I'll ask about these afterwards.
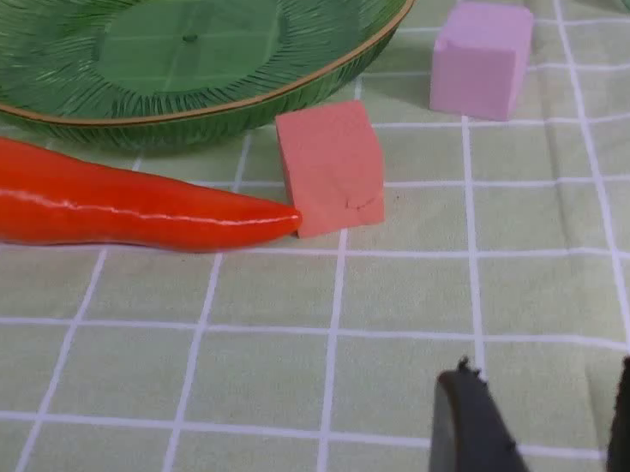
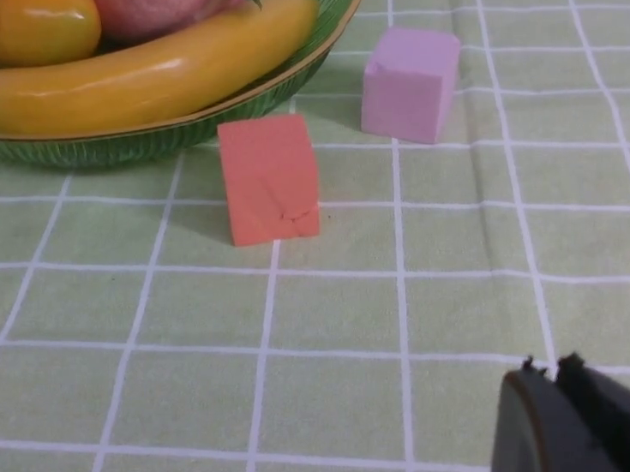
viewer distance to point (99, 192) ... 0.335m
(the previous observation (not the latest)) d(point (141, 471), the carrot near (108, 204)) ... 0.107m
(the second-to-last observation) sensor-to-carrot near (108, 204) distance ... 0.299m
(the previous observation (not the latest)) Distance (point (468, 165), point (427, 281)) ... 0.067m
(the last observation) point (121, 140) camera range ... 0.315m
